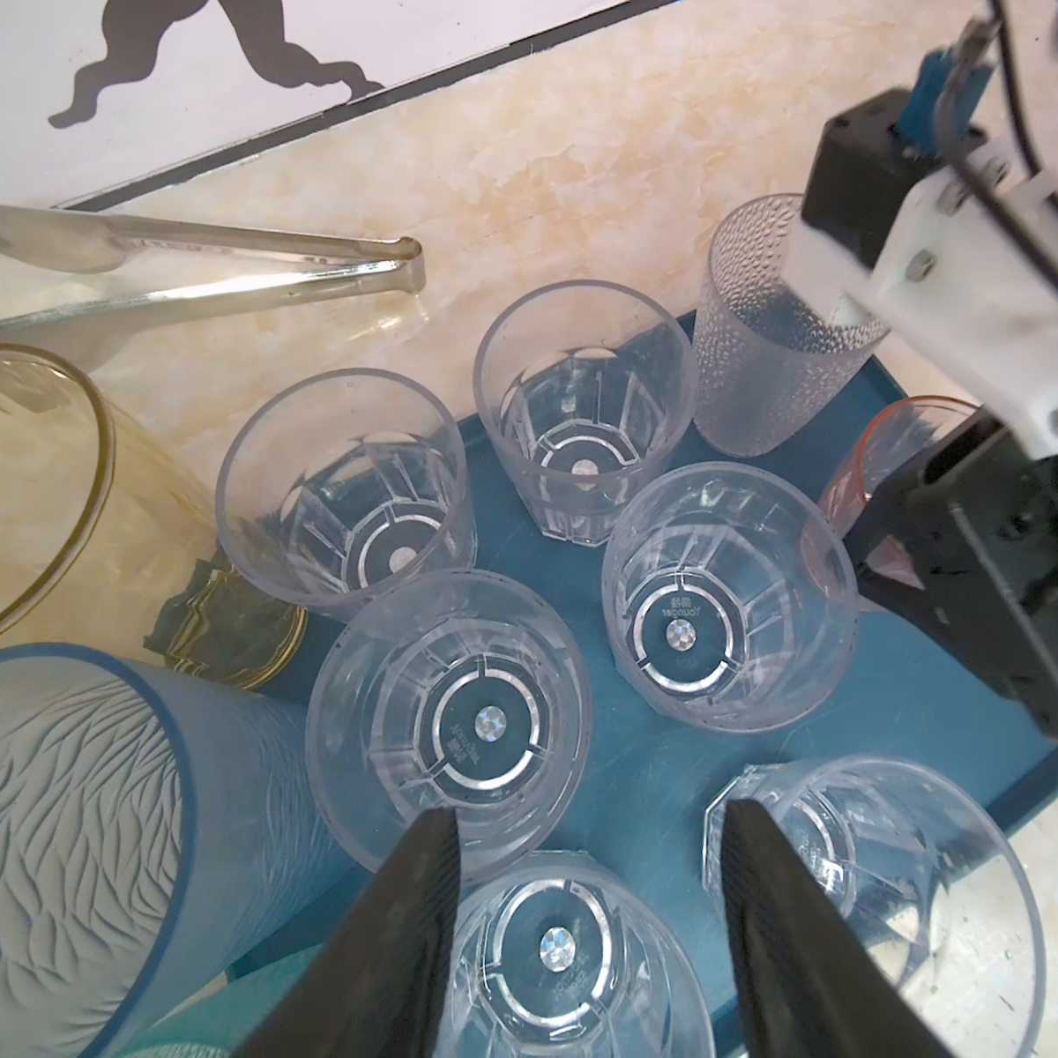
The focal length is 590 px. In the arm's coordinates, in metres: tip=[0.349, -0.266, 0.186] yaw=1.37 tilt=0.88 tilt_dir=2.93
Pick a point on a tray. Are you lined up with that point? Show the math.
Tray: at (908, 707)
Spot straight below the gripper: (574, 806)
Offset right in the picture ≈ 0.152 m
Offset up in the picture ≈ 0.037 m
Picture right, in the arm's axes = (cos(yaw), sin(yaw)) = (cos(1.37), sin(1.37)) = (0.199, 0.980)
Picture up, in the arm's axes = (-sin(yaw), cos(yaw)) = (-0.980, 0.199)
Move = offset right × picture right + offset up × picture up = 0.152 × (0.199, 0.980) + 0.037 × (-0.980, 0.199) = (-0.006, 0.156) m
Target = tip + move = (0.349, -0.266) + (-0.006, 0.156) = (0.343, -0.110) m
Length of the move = √((-0.006)² + 0.156²) = 0.156 m
Lined up (within 0.02 m)? 0.156 ≥ 0.02, so no
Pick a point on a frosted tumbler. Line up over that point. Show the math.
Frosted tumbler: at (62, 835)
Spot straight below the gripper: (574, 806)
Offset right in the picture ≈ -0.148 m
Offset up in the picture ≈ -0.004 m
Picture right, in the arm's axes = (cos(yaw), sin(yaw)) = (cos(1.37), sin(1.37)) = (0.199, 0.980)
Picture up, in the arm's axes = (-sin(yaw), cos(yaw)) = (-0.980, 0.199)
Move = offset right × picture right + offset up × picture up = -0.148 × (0.199, 0.980) + (-0.004) × (-0.980, 0.199) = (-0.026, -0.146) m
Target = tip + move = (0.349, -0.266) + (-0.026, -0.146) = (0.323, -0.412) m
Length of the move = √((-0.026)² + (-0.146)²) = 0.148 m
Lined up before the move (within 0.02 m)? 0.148 ≥ 0.02, so no
